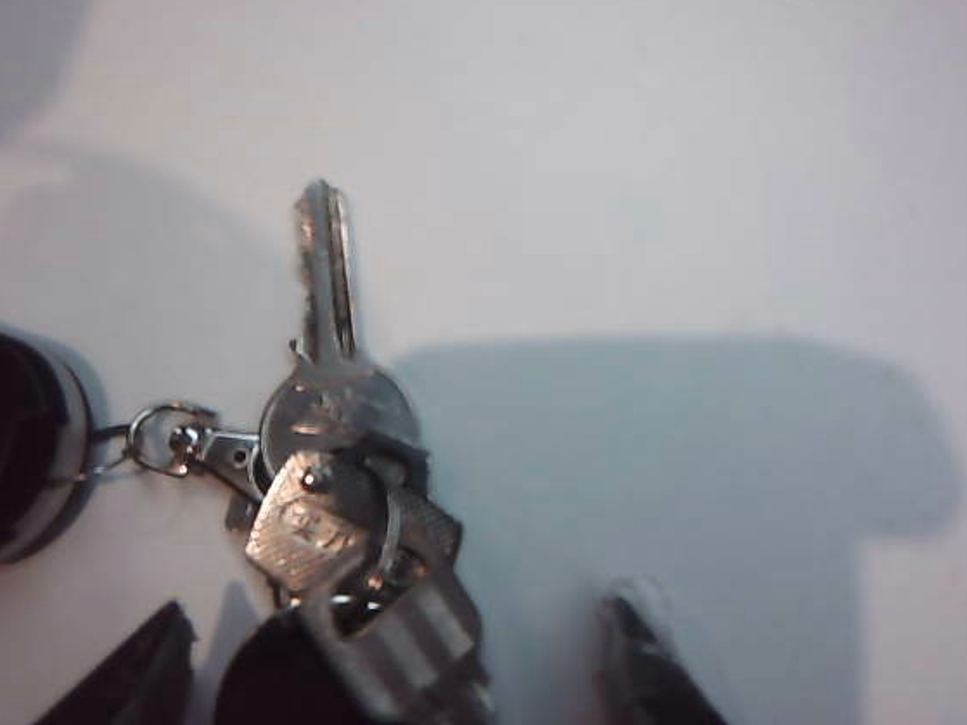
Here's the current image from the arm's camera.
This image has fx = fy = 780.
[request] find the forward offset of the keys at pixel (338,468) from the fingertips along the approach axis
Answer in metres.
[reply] 0.020 m
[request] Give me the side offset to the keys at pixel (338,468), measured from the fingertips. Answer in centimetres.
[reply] left by 1.1 cm
